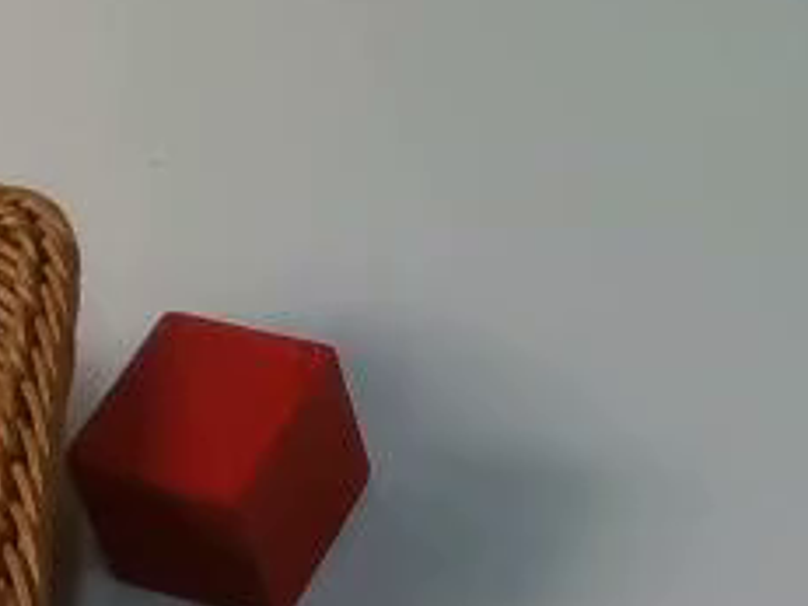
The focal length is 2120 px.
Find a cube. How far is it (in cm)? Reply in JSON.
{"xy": [215, 460], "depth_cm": 49.1}
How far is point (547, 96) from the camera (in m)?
0.651
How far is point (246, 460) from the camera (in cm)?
49.1
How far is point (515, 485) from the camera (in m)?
0.536
